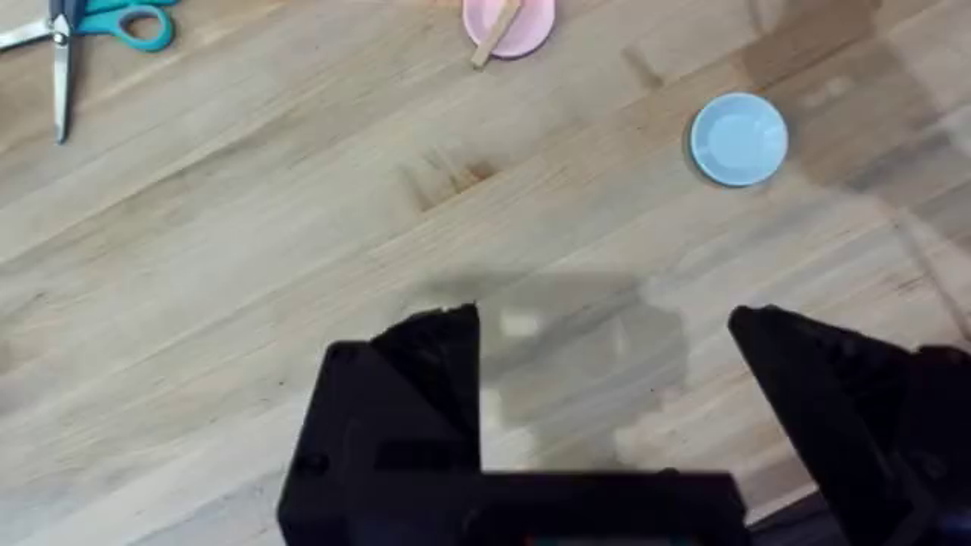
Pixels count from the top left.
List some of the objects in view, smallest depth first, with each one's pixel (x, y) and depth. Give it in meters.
1. light blue bowl: [739, 138]; 0.470 m
2. wooden stick: [498, 31]; 0.479 m

